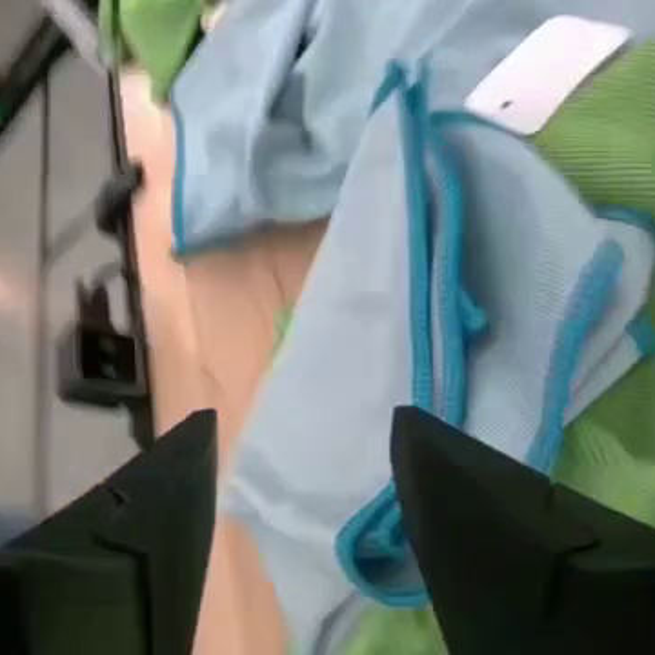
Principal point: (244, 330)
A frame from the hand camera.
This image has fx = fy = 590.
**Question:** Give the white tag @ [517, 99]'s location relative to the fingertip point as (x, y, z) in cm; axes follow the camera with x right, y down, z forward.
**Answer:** (9.3, -10.7, 11.3)

